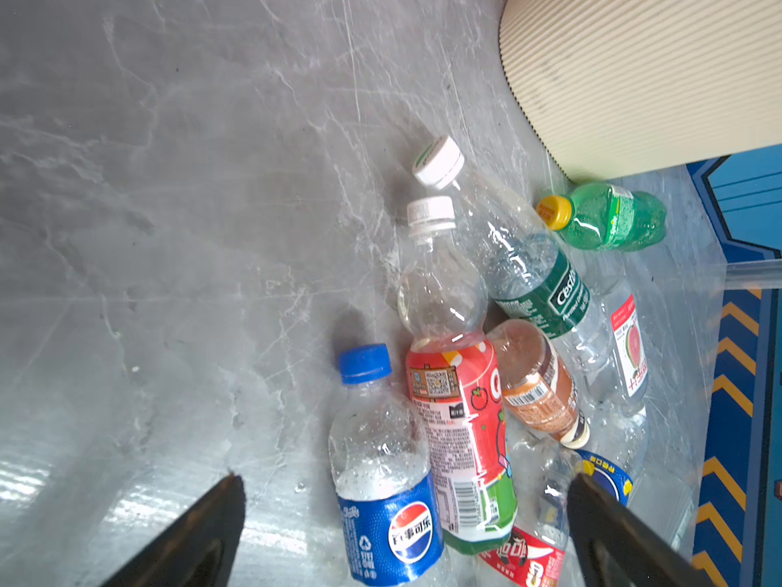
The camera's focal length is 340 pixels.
Prompt: To end up at the blue-capped bottle at (x=377, y=440), does the small green bottle at (x=604, y=217) have to move farther from the camera or closer to it?
Response: closer

Prompt: In the camera view, which way is the blue-capped bottle at (x=377, y=440) from the small green bottle at (x=604, y=217): left or right?
Response: left

Prompt: To get the small green bottle at (x=604, y=217) to the blue-capped bottle at (x=377, y=440), which way does it have to go in the frame: down or up?
Response: down

